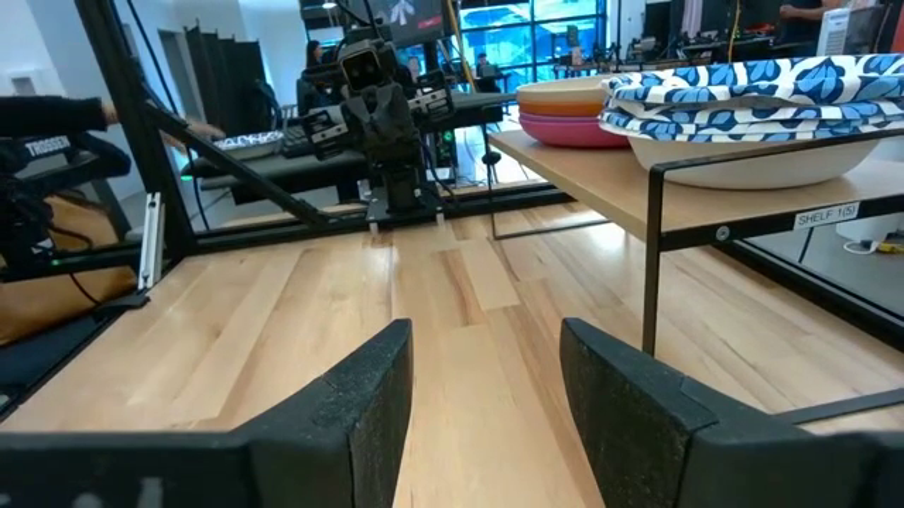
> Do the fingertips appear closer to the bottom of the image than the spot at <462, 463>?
no
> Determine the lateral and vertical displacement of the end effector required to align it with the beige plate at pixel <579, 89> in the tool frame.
10.7 centimeters right, 5.3 centimeters up
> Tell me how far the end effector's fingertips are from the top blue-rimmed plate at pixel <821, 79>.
about 22.5 centimeters
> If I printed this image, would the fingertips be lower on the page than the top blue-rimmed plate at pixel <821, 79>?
yes
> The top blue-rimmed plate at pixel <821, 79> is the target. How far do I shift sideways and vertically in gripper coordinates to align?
16.7 centimeters right, 5.9 centimeters up
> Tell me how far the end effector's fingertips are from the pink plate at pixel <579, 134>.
about 36.2 centimeters
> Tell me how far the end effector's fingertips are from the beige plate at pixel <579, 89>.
about 36.7 centimeters
